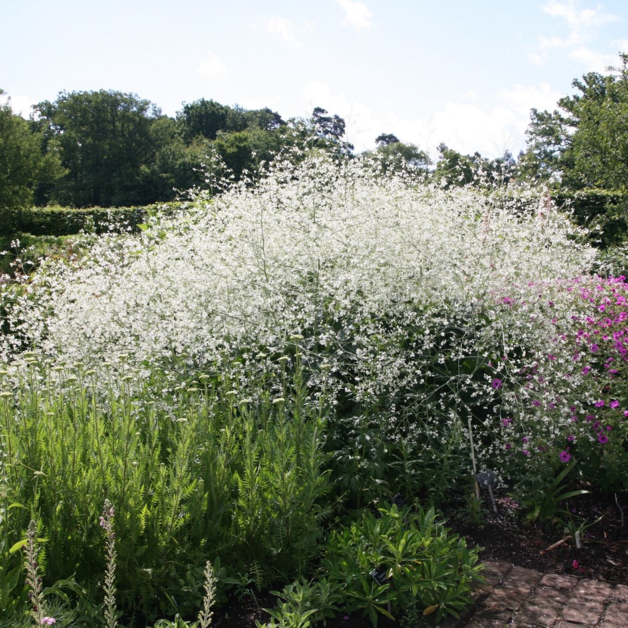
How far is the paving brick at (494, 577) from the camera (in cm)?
294.7
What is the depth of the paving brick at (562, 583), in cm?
291.5
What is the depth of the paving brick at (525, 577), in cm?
292.2
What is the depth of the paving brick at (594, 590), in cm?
284.6
